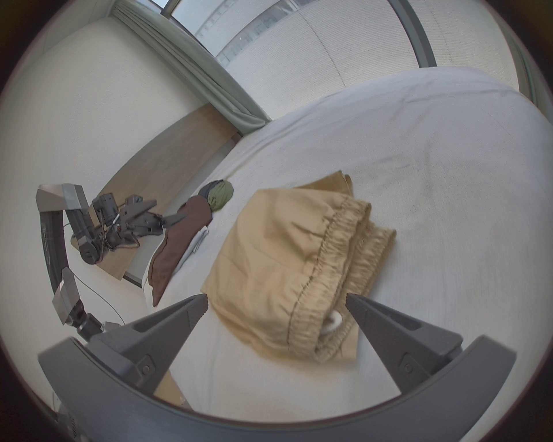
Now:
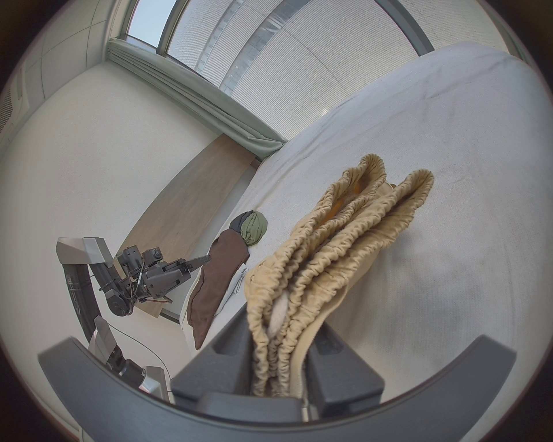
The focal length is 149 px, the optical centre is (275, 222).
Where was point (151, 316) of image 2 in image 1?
[115, 279]
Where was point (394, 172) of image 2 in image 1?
[346, 156]
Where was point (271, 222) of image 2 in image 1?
[237, 191]
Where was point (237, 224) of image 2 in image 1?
[205, 191]
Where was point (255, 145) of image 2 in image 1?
[239, 119]
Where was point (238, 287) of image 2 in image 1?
[197, 247]
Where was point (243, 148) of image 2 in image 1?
[227, 121]
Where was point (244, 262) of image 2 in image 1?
[206, 225]
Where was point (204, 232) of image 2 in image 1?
[174, 198]
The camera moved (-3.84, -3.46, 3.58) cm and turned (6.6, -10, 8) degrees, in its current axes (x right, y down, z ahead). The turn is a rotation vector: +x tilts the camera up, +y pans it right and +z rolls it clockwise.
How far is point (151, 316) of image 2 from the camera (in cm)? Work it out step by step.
In image 1: (115, 279)
Lens distortion: too large to triangulate
Estimated depth ~ 62.4 cm
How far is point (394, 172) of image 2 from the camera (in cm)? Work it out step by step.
In image 1: (346, 156)
Lens distortion: too large to triangulate
Estimated depth ~ 21.3 cm
